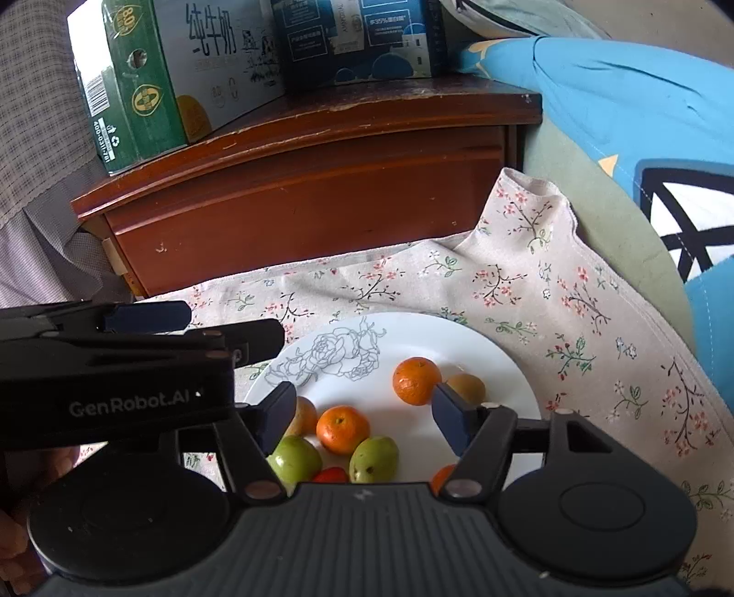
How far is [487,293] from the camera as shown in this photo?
296 mm

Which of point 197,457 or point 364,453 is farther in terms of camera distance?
point 197,457

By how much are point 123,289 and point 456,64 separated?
0.663 metres

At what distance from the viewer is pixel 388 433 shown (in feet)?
0.699

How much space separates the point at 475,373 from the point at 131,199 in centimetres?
34.8

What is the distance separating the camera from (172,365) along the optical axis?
0.244 feet

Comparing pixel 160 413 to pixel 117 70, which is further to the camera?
pixel 117 70

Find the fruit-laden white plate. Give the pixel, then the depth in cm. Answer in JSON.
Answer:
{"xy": [500, 363], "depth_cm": 22.7}

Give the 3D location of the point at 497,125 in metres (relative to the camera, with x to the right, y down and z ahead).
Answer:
(0.122, -0.166, 0.261)

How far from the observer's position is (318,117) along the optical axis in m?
0.240

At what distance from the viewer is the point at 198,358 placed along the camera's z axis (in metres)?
0.083

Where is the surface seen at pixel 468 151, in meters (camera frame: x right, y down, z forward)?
(0.096, -0.143, 0.278)

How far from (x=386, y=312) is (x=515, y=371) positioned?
11.4 centimetres

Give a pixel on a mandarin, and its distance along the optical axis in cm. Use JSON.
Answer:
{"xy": [343, 428], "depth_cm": 19.6}

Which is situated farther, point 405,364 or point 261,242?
point 261,242

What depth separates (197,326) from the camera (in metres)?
0.324

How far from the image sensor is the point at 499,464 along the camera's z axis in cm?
6.4

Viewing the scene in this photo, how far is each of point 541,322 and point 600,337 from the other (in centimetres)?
6.0

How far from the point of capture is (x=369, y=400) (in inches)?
9.20
